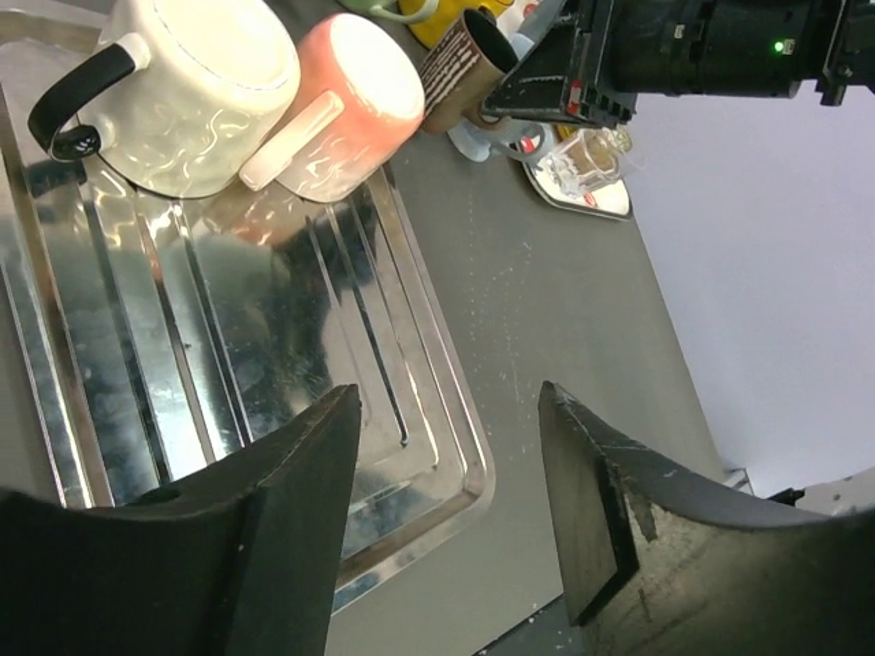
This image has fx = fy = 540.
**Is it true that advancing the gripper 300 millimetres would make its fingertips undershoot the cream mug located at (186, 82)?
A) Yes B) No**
B

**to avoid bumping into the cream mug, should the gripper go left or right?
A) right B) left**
A

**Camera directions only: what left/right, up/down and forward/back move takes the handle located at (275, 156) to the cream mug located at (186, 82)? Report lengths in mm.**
Left: 18 millimetres / up: 11 millimetres / back: 68 millimetres

